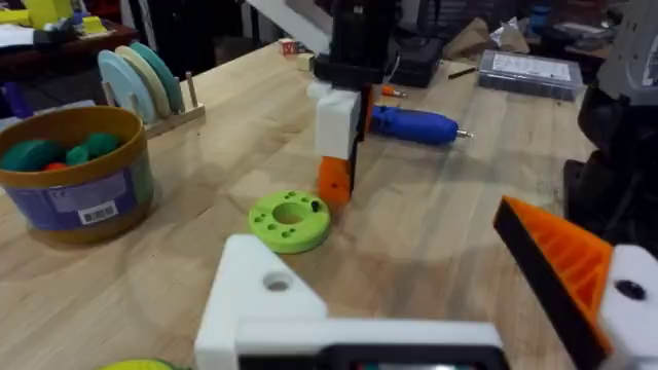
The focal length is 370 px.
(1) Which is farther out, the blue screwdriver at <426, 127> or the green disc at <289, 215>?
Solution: blue screwdriver
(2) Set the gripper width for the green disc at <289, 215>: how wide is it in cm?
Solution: 8.5
